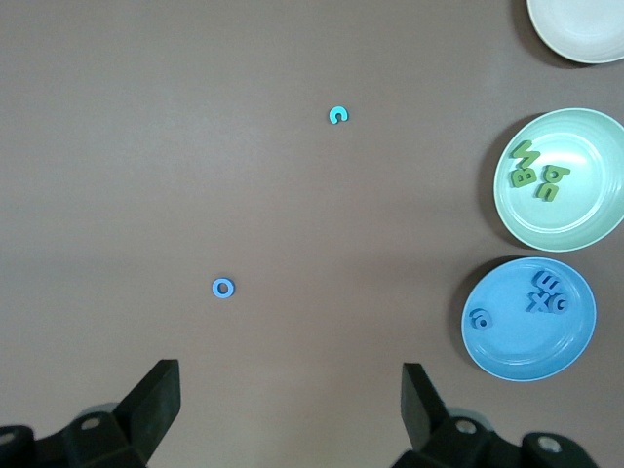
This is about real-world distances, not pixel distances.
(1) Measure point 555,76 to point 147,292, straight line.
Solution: ~67.6 centimetres.
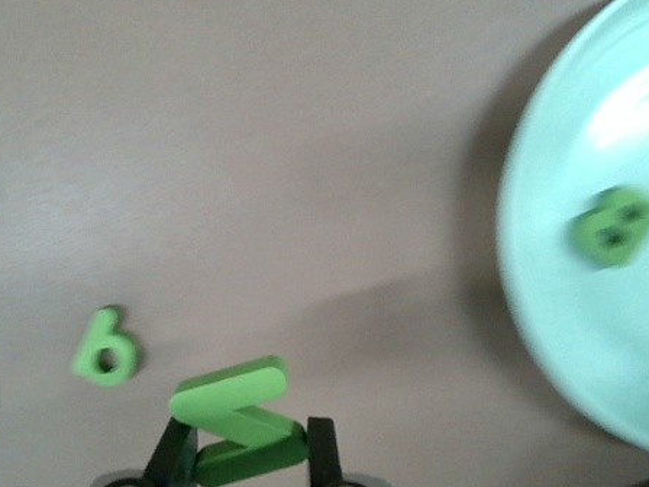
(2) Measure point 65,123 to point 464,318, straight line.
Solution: ~18.9 centimetres.
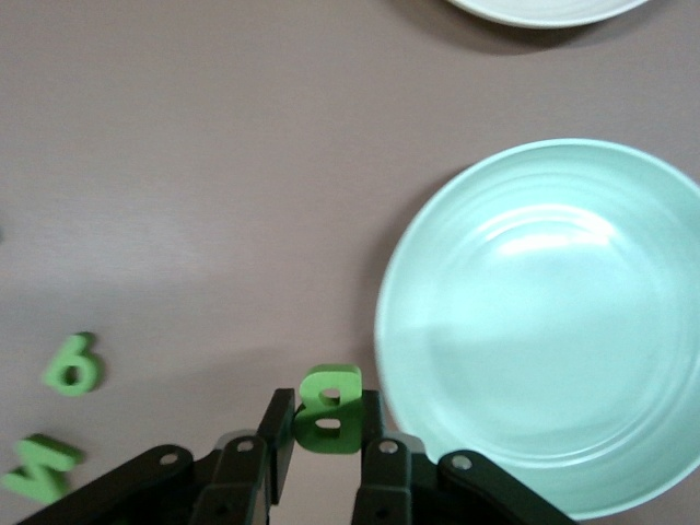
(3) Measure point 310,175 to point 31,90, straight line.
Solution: ~16.1 centimetres.
